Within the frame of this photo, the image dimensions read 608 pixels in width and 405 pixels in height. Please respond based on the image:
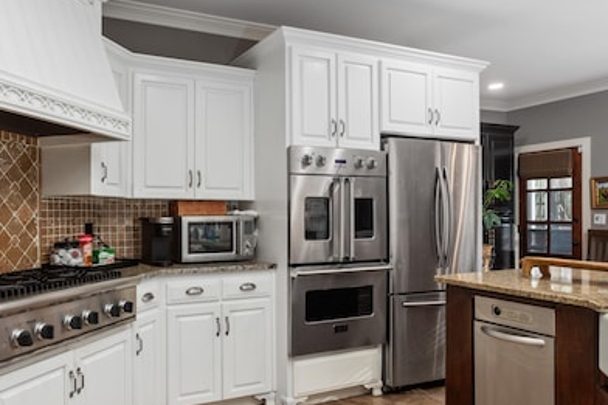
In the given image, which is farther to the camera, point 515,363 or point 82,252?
point 82,252

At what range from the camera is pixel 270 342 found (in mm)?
3315

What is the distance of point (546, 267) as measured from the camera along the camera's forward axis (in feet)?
8.65

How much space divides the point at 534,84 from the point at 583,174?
114 cm

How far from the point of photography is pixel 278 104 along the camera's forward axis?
3.38 metres

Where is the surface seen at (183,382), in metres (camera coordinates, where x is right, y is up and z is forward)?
(-0.73, -1.08, 2.99)

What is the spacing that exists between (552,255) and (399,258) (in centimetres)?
356

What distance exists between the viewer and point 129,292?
2.54m

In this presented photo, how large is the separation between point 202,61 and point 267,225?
1398 mm

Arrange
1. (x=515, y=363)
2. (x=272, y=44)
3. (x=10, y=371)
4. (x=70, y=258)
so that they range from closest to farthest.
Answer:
(x=10, y=371), (x=515, y=363), (x=70, y=258), (x=272, y=44)

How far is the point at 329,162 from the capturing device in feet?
11.3

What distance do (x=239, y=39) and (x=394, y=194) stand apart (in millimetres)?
1698

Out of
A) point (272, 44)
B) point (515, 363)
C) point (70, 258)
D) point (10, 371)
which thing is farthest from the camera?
point (272, 44)

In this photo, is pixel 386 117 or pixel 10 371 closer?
pixel 10 371

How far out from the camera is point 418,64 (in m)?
3.90

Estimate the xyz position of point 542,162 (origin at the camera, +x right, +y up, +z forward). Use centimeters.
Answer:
(276, 46, 654)

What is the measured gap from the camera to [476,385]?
2.55 meters

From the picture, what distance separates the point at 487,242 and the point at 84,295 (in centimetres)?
508

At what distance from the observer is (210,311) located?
3096mm

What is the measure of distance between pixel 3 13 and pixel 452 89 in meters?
3.10

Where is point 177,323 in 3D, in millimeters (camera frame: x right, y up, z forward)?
(-758, -724, 2975)

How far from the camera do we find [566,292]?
2.18 m
